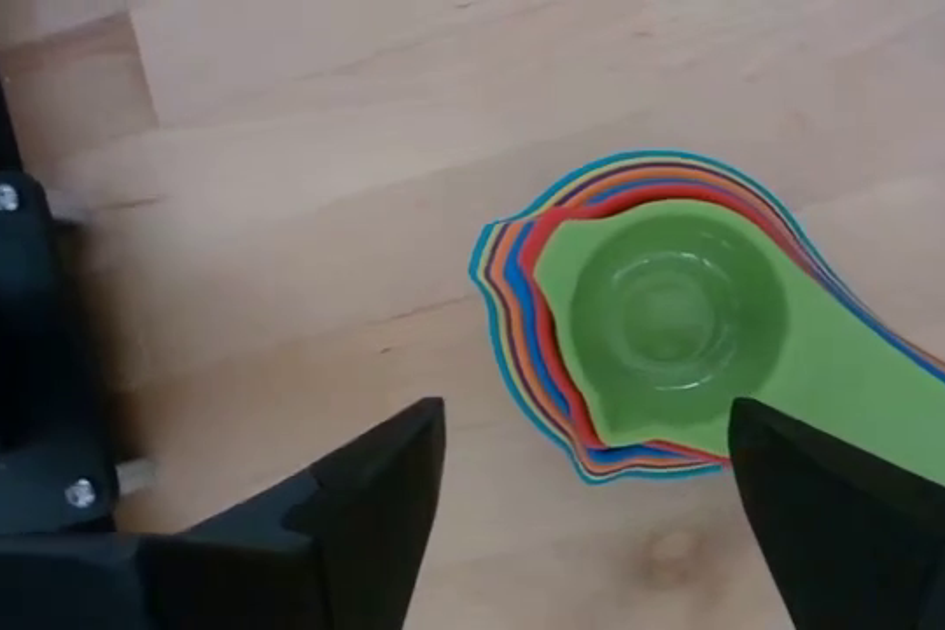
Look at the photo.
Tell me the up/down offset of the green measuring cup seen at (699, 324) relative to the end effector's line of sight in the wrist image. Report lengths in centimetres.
0.7 centimeters up
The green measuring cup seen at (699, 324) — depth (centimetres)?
13.8 centimeters
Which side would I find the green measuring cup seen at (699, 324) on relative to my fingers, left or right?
right
